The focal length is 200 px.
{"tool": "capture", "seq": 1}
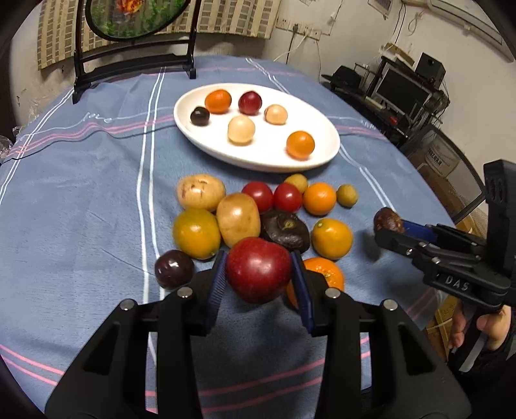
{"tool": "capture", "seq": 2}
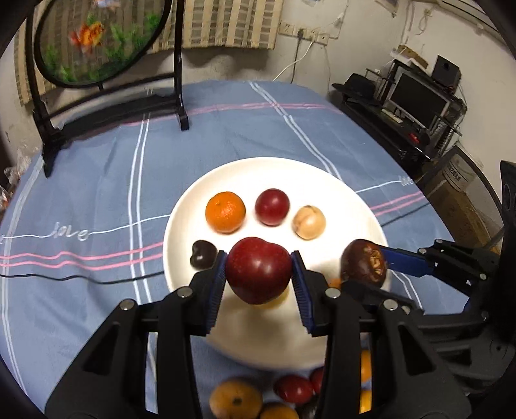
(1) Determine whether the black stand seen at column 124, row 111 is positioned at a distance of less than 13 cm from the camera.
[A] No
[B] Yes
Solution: A
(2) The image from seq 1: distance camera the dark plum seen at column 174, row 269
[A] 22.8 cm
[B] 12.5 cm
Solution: B
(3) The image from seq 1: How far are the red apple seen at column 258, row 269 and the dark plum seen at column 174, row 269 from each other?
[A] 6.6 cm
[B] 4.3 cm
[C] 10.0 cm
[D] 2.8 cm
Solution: A
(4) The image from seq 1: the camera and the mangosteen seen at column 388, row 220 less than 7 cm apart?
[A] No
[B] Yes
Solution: A
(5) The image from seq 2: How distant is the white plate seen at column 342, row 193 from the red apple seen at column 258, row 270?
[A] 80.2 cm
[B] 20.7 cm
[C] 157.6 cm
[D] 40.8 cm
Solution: B
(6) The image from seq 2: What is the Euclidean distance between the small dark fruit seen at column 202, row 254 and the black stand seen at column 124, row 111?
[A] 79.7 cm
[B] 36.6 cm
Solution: B
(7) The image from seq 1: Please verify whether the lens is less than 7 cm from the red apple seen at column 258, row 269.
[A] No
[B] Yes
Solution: A
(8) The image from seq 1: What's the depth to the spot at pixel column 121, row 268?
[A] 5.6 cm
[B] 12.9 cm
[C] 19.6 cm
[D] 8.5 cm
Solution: B
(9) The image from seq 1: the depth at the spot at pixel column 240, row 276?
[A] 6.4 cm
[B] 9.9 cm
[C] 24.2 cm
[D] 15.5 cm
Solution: B
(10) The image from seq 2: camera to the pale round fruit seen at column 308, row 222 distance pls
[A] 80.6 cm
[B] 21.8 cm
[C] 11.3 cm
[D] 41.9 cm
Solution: B
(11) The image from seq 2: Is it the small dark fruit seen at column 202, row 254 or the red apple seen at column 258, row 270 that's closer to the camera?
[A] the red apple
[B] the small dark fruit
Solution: A
